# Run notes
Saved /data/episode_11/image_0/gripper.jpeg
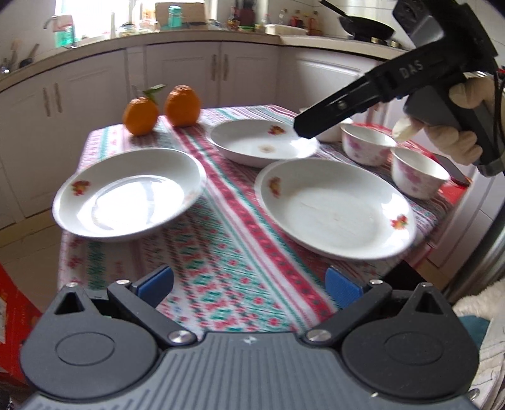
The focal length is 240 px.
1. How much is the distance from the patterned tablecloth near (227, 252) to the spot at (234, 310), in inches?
approx. 2.4 inches
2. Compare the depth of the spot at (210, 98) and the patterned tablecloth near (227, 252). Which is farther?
the spot at (210, 98)
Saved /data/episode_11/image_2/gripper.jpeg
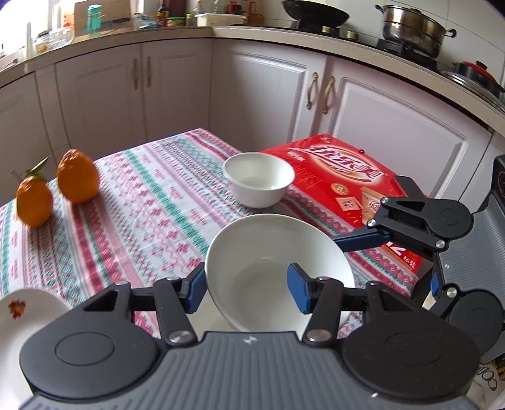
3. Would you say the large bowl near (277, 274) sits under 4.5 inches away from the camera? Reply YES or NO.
NO
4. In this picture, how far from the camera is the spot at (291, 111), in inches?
approx. 33.3 inches
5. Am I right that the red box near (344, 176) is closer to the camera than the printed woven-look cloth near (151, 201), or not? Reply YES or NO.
NO
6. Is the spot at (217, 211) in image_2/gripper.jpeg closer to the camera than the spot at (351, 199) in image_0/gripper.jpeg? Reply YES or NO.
NO
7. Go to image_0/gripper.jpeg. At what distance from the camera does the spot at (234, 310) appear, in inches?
approx. 6.5 inches
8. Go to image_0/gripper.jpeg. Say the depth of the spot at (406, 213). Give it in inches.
approx. 8.9 inches
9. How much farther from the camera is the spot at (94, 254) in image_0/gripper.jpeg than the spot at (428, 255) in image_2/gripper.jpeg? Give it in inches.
2.2 inches
